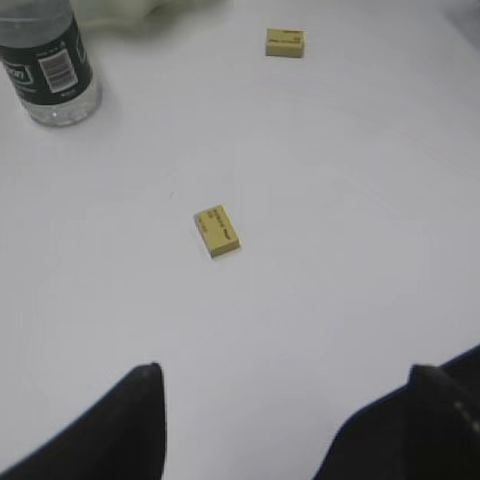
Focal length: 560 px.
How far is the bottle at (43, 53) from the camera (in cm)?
38.0
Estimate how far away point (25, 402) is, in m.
0.334
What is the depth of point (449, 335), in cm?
36.2
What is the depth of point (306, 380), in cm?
34.4
